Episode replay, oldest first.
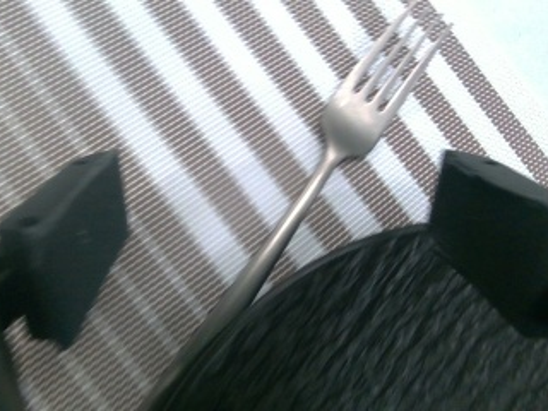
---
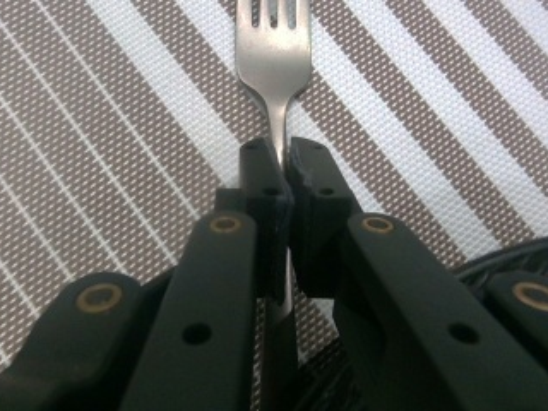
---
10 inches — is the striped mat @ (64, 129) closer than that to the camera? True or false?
True.
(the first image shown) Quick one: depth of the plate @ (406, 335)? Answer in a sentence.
I'd say 5 inches.
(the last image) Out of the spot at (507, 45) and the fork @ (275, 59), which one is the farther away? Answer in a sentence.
That would be the spot at (507, 45).
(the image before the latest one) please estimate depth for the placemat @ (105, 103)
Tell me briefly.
About 5 inches.
